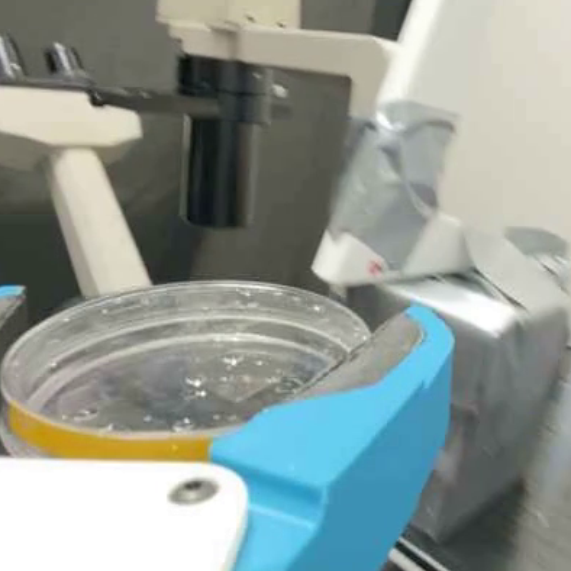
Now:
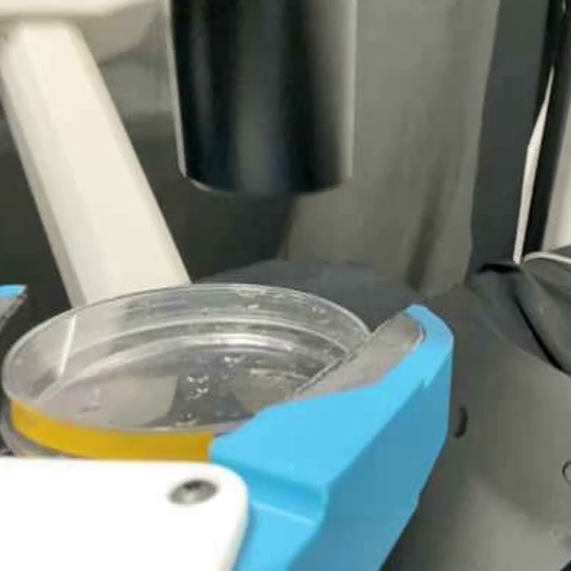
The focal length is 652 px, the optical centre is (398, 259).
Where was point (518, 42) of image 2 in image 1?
hidden
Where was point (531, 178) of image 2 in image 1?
hidden
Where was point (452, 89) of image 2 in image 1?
[319, 186]
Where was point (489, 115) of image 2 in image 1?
hidden
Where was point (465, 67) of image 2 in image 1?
[328, 171]
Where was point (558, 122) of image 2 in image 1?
hidden
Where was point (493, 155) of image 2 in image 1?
hidden
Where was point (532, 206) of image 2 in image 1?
hidden
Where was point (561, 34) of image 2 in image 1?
hidden
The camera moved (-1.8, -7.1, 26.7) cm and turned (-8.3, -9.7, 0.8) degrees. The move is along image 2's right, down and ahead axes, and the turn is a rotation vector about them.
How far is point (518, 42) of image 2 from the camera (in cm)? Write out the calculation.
In image 1: hidden, so can't triangulate
Depth ≈ 80.0 cm
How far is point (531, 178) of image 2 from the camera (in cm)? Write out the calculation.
In image 1: hidden, so can't triangulate
Depth ≈ 87.6 cm
